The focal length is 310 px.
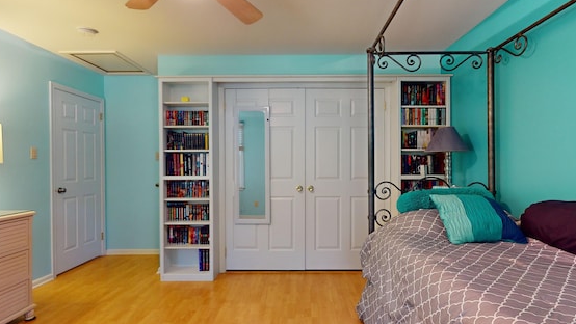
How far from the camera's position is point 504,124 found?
86.2 inches

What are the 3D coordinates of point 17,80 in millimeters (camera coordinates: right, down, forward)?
(-2465, -744, 2936)

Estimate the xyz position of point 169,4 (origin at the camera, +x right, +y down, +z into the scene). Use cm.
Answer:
(-85, -114, 228)

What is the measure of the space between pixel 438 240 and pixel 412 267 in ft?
1.30

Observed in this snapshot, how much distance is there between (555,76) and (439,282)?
1.47 metres

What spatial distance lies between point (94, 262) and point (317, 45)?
359 centimetres

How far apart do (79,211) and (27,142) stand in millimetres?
989

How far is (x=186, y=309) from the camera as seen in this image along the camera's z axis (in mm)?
2520

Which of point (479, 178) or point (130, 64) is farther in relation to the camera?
point (130, 64)

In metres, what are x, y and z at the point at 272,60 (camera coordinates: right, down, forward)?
(-0.16, -1.09, 3.35)

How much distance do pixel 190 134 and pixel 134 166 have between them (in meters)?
1.28

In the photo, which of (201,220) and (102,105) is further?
(102,105)

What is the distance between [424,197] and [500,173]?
698mm

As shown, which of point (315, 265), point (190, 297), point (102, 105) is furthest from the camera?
point (102, 105)

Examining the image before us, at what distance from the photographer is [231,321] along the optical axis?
2312mm

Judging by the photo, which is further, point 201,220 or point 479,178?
point 201,220

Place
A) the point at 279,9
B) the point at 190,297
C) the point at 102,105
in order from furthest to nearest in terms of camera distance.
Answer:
1. the point at 102,105
2. the point at 190,297
3. the point at 279,9

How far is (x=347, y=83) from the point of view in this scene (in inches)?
130

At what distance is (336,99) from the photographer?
332cm

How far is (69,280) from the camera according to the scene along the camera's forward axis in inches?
127

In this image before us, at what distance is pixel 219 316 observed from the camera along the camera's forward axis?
2.40 m

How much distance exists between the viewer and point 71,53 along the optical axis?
3.27m

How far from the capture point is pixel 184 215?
3.24m
